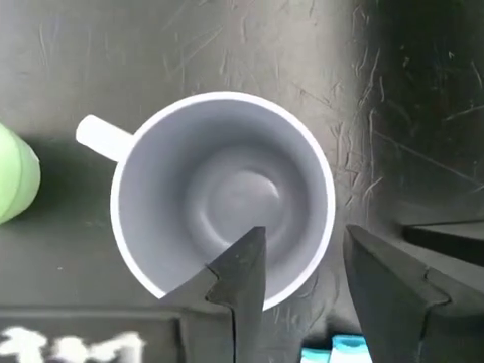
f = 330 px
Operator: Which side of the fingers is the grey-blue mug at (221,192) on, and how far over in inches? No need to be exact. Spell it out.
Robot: Two inches left.
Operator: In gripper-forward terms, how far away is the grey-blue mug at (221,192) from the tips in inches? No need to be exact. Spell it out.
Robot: Four inches.
